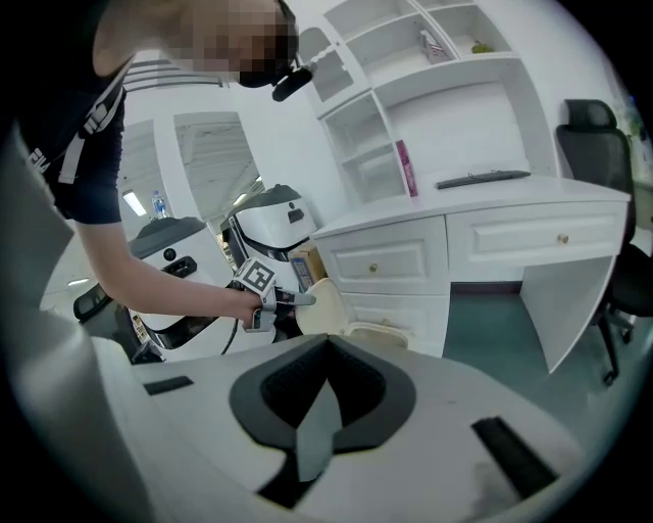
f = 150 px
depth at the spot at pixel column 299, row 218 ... 1.119 metres
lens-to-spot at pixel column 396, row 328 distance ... 0.500 metres
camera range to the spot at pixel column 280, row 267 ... 0.991 metres
